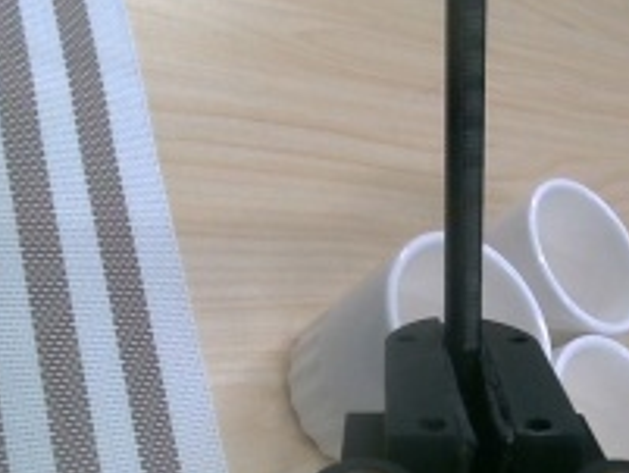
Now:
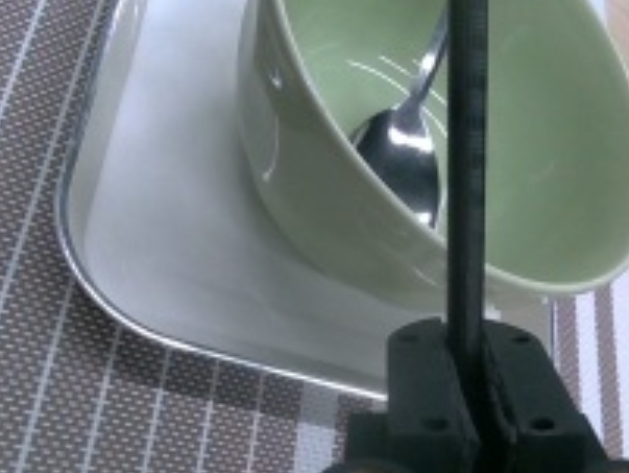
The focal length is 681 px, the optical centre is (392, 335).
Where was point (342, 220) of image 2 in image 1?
out of view
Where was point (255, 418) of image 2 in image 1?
out of view
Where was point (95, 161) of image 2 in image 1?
out of view
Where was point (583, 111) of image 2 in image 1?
out of view
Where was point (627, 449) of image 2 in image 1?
[153, 288]
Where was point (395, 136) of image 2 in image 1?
out of view
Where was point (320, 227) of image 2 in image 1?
out of view
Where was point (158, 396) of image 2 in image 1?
out of view
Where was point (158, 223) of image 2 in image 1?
out of view
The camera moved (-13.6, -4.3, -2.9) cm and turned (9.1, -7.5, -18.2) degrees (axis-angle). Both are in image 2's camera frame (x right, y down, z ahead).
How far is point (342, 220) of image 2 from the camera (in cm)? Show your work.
In image 1: out of view, so can't triangulate
Estimated depth ≈ 14.6 cm
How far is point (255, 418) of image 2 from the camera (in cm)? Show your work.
In image 1: out of view, so can't triangulate
Estimated depth ≈ 17.7 cm
